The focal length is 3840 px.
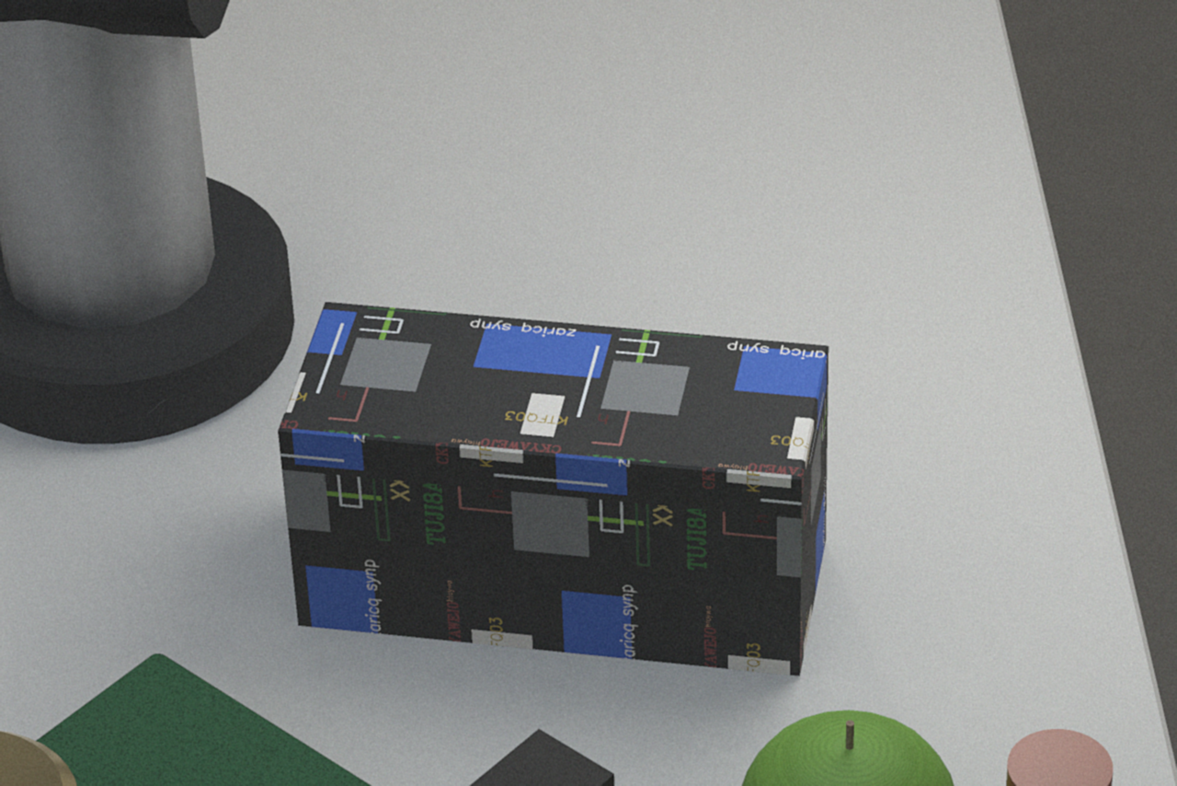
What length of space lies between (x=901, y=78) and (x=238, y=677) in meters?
0.42

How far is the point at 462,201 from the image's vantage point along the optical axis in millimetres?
1490

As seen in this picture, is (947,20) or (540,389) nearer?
(540,389)

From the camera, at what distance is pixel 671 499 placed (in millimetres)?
1239

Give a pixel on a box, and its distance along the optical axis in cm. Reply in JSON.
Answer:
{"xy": [558, 486], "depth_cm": 124.4}

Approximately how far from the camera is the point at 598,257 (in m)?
1.46

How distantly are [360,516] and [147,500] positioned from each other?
0.12 meters

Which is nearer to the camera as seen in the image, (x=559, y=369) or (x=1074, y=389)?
(x=559, y=369)

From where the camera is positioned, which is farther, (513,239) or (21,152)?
(513,239)

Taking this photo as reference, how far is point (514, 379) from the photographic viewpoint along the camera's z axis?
1.26 metres

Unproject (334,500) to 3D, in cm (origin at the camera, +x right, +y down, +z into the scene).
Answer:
(-8.4, 3.5, 126.5)

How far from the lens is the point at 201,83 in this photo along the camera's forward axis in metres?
1.56

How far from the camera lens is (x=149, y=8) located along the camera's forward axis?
1.28 m

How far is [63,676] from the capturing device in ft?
4.23

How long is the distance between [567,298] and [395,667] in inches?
8.13

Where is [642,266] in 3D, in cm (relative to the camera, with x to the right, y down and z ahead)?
(2.0, -4.8, 145.5)

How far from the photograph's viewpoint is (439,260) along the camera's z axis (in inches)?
57.52

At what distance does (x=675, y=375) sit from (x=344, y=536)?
122 mm
